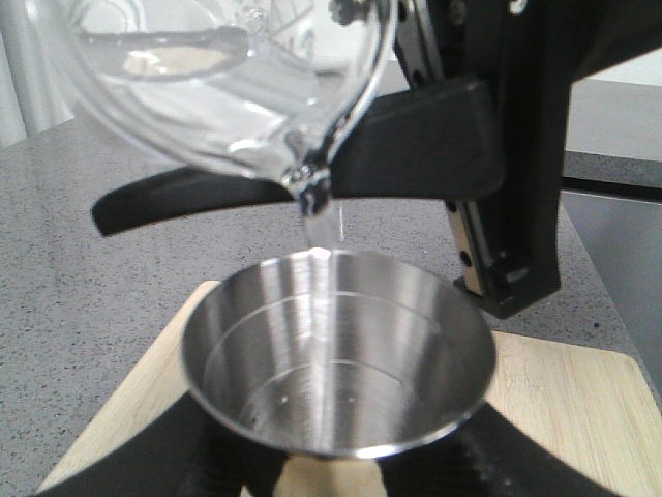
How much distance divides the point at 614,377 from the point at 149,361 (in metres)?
0.260

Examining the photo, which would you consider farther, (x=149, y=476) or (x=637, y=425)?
(x=637, y=425)

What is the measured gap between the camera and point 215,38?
0.102m

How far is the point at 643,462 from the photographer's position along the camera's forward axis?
9.51 inches

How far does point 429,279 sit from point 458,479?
0.048 meters

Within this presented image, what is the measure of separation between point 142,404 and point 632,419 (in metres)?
0.249

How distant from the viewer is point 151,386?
266 millimetres

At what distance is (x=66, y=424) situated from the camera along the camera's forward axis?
10.43 inches

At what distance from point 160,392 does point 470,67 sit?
0.228m

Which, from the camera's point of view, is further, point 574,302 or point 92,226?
point 92,226

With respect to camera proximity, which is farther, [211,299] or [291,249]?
[291,249]

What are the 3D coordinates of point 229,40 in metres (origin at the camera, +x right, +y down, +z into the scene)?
(-0.020, -0.037, 0.101)

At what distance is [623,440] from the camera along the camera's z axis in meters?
0.253

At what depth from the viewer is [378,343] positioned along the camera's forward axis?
0.419 ft

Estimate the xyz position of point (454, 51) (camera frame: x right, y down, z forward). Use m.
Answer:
(0.026, -0.038, 0.109)

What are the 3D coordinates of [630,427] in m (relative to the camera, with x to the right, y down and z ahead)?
(0.151, 0.101, 0.260)

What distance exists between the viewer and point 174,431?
0.076 meters

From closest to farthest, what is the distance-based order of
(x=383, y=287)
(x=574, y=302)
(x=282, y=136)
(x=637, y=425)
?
(x=282, y=136)
(x=383, y=287)
(x=637, y=425)
(x=574, y=302)

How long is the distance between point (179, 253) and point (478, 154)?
0.361 metres

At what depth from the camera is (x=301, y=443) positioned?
0.129 m

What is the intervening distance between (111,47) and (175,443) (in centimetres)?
6.9

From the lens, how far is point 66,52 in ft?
0.290

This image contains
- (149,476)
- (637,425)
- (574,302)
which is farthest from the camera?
(574,302)
